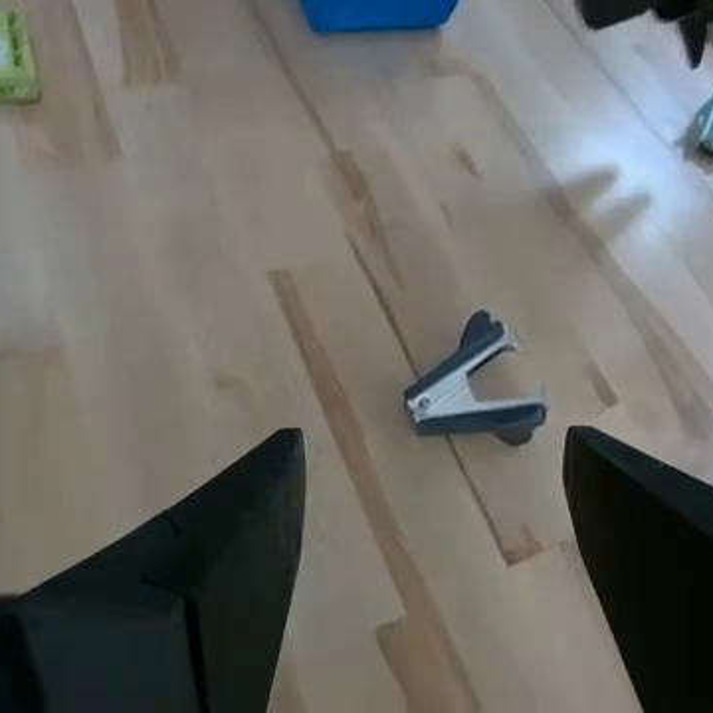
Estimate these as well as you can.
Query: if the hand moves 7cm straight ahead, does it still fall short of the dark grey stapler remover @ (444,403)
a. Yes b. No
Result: a
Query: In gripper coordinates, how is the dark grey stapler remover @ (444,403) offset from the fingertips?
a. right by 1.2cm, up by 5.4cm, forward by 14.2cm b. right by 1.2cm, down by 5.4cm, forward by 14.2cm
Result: b
